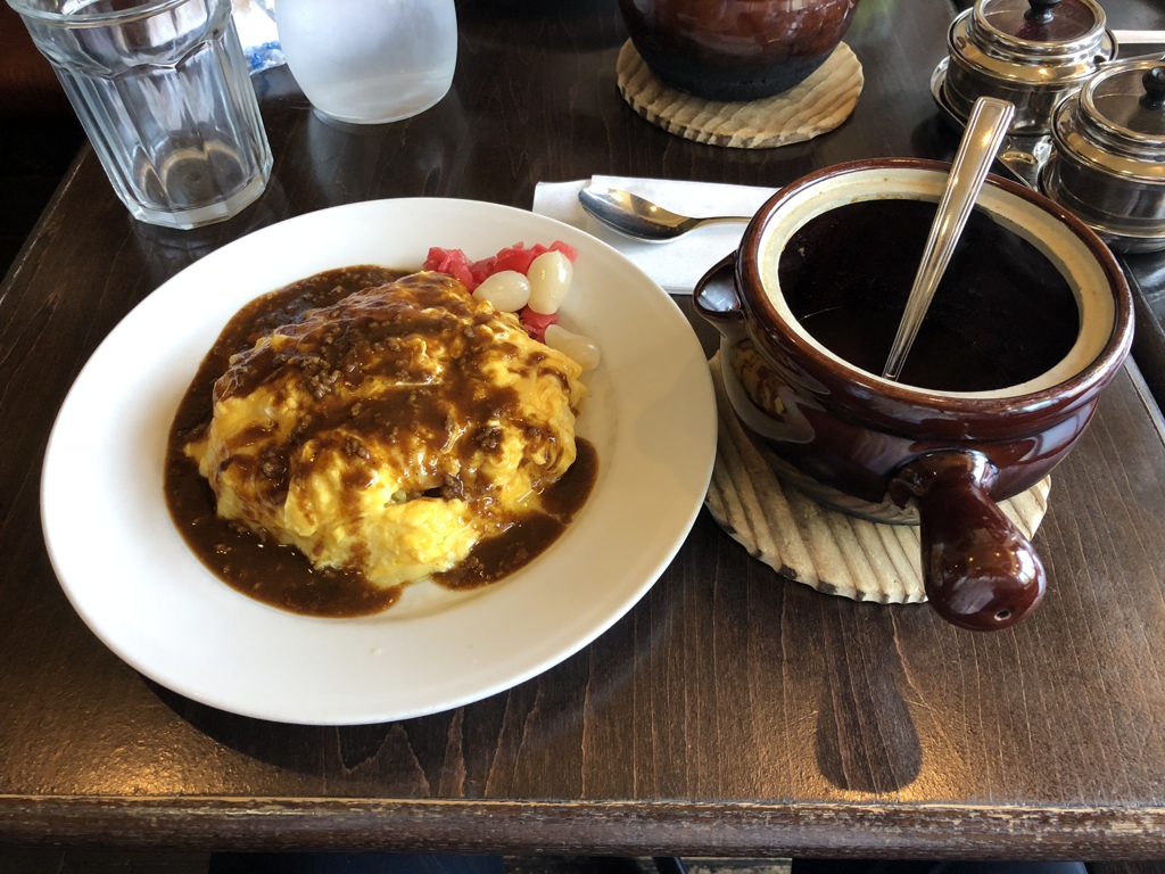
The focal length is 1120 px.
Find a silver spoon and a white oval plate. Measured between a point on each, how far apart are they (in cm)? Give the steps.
Silver spoon: pixel (952, 219), depth ≈ 41.1 cm
White oval plate: pixel (428, 623), depth ≈ 40.6 cm
Offset across the image ≈ 24.2 cm
Depth offset = 41.1 - 40.6 = 0.5 cm
Total distance = √(offset across the image² + depth offset²) = √(24.2² + 0.5²) = 24.2 cm
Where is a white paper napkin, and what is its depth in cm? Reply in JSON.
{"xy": [670, 197], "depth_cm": 59.9}
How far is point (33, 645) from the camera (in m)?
0.42
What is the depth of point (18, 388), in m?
0.51
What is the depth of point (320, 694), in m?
0.38
